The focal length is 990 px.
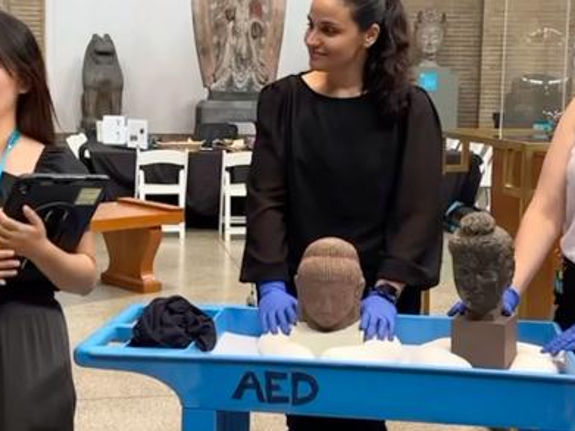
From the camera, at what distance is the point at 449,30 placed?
14.7m

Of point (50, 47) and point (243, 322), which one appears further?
point (50, 47)

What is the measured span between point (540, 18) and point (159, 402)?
279 inches

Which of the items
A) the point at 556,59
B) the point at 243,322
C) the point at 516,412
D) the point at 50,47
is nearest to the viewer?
the point at 516,412

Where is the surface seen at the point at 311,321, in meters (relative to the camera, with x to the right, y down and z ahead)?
(0.05, 0.22, 2.11)

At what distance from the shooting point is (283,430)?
14.0 ft

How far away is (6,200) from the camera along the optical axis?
1.87 metres

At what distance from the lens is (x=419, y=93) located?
2390 mm

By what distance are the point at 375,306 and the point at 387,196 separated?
12.9 inches

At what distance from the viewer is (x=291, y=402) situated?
1830 millimetres

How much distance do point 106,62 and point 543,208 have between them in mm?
11912

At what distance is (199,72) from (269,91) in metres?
12.5

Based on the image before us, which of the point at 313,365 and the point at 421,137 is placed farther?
the point at 421,137

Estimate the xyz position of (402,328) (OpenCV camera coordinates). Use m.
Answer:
(0.25, 0.25, 2.20)

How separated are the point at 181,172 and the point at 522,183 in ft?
18.8

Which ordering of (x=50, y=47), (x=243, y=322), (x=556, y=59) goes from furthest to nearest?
1. (x=50, y=47)
2. (x=556, y=59)
3. (x=243, y=322)

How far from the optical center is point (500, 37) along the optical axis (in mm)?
14443

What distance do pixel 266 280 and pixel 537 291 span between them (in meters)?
2.03

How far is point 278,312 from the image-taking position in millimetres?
2145

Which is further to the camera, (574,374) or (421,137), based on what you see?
(421,137)

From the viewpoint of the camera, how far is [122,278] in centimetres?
688

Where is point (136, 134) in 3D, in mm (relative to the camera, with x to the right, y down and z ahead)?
(-1551, -829, 10157)

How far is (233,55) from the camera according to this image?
13.7 m
